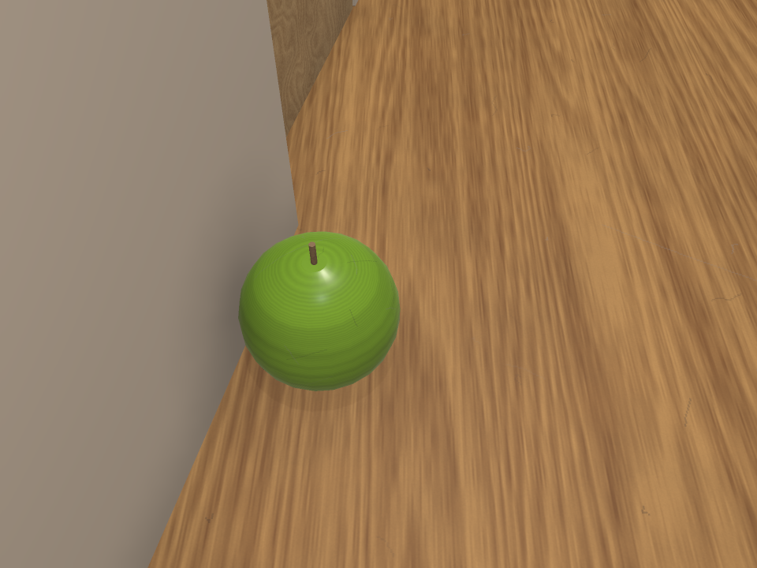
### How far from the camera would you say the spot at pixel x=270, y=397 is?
28.2 cm

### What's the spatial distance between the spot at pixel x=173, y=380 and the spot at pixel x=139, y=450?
2.6 cm

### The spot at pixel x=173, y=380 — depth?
23.2 cm

